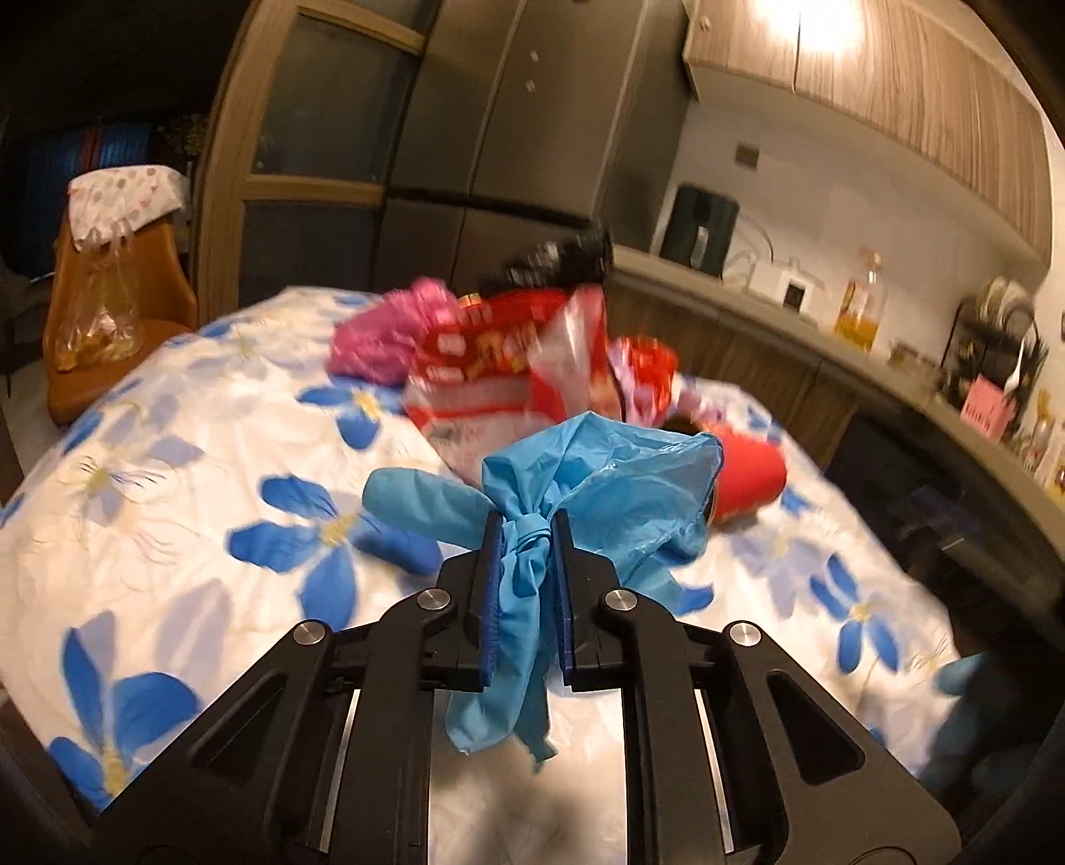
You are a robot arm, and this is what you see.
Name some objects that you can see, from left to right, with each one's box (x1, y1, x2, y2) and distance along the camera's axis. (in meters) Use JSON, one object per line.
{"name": "pink plastic bag", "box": [327, 277, 459, 385], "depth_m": 0.283}
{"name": "gray refrigerator", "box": [373, 0, 688, 295], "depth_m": 0.827}
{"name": "red plastic bag", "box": [403, 287, 620, 484], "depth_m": 0.234}
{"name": "black plastic bag", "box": [478, 226, 613, 298], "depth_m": 0.266}
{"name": "red plastic bag", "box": [608, 336, 678, 427], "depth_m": 0.380}
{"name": "black air fryer", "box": [660, 184, 740, 278], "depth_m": 1.086}
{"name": "red cup", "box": [704, 425, 787, 524], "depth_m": 0.229}
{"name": "white toaster", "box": [747, 259, 824, 317], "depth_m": 0.968}

